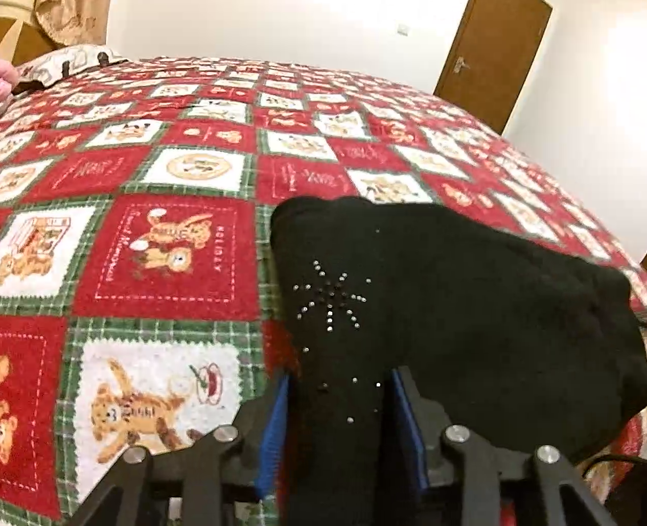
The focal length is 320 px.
Question: In terms of depth, which comes first from the camera: the spot at (296, 467) or the spot at (207, 369)?
Answer: the spot at (296, 467)

Question: I'd like the distance from the camera to the spot at (86, 436). (Unit: mm) No need to be exact.
Answer: 80 mm

Question: Report the depth value at the spot at (229, 402). (Unit: mm) No need to be exact.
Answer: 107 mm

